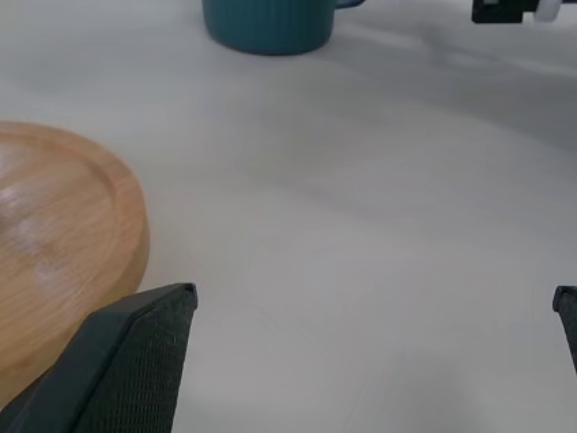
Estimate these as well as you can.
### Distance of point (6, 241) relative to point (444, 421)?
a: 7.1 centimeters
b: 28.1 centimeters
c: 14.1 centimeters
c: 14.1 centimeters

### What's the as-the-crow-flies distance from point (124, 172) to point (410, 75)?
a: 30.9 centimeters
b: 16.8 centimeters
b: 16.8 centimeters

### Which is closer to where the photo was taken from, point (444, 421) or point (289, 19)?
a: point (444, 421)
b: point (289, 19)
a: point (444, 421)

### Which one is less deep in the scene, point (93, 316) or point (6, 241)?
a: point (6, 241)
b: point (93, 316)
b: point (93, 316)

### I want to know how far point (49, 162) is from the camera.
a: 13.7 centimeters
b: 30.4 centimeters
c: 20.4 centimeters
c: 20.4 centimeters

